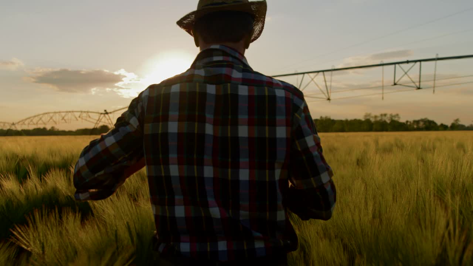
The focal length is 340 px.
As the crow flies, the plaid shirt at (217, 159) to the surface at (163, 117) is 20.3 cm.
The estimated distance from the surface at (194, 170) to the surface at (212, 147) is 8.5 cm.
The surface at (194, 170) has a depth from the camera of 100.0 cm.
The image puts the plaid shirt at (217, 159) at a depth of 100.3 cm.
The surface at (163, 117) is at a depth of 101.3 cm.
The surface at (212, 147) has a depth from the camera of 100.2 cm.
